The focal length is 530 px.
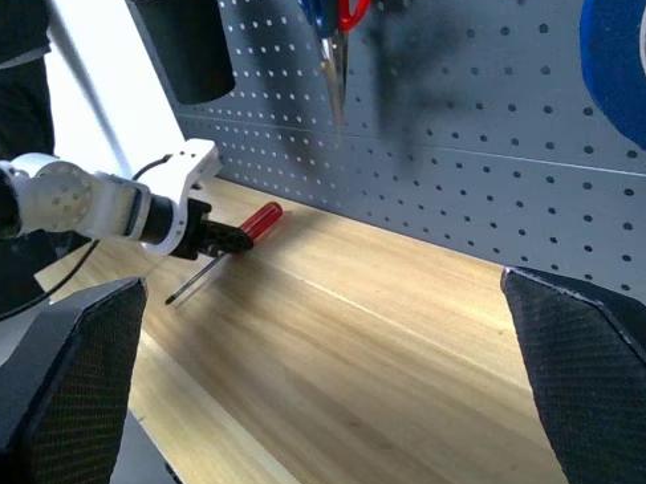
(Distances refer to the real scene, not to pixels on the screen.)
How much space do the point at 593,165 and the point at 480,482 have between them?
0.199 metres

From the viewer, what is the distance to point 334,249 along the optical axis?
537 millimetres

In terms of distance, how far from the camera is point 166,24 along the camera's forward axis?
0.453 m

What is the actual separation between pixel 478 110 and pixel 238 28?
0.281 metres

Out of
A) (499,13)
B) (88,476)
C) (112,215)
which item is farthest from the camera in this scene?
(112,215)

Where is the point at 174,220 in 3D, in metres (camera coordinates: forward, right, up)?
(0.492, -0.142, 0.020)

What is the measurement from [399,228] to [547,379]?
16.94 inches

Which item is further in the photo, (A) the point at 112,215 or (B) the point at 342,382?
(A) the point at 112,215

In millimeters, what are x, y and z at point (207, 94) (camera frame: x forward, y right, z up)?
(508, -113, 144)

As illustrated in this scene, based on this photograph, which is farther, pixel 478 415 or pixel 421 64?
pixel 421 64

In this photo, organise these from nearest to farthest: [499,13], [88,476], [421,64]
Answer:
1. [88,476]
2. [499,13]
3. [421,64]

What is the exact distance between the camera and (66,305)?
78mm

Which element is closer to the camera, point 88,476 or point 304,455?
point 88,476

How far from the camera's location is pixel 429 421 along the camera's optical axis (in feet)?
1.102

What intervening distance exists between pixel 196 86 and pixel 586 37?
36.8cm

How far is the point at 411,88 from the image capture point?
40.4cm

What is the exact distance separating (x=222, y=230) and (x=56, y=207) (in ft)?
0.607

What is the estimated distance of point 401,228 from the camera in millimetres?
517

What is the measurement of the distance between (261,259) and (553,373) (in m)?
0.485

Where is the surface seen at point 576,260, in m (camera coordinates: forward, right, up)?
(0.381, 0.177, -0.013)

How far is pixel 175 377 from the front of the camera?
0.446 metres

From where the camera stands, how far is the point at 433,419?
33.6cm

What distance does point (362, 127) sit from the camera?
47.4 cm
